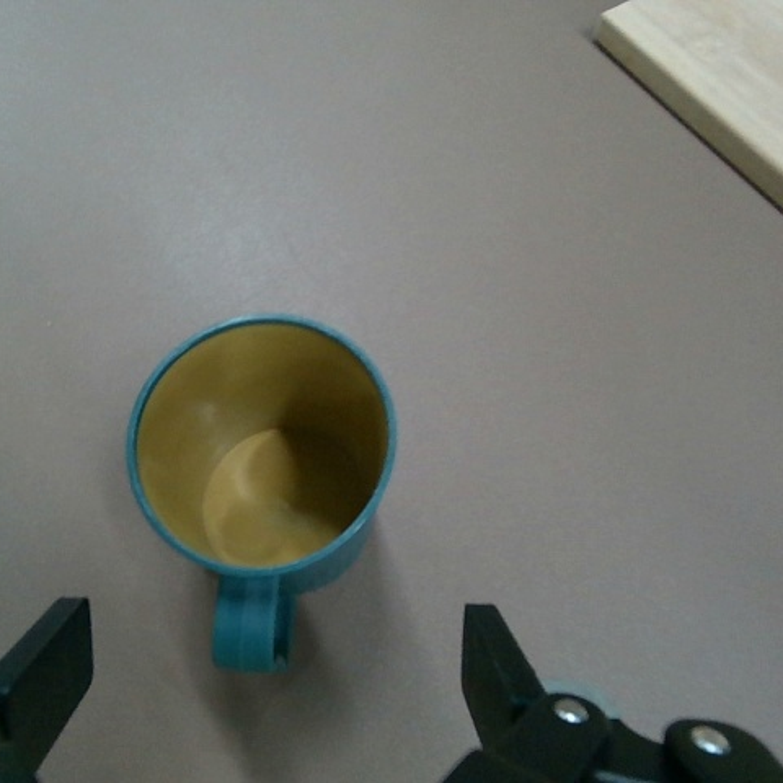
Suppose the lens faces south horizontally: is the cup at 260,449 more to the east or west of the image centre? east
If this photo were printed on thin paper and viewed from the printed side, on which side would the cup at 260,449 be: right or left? left
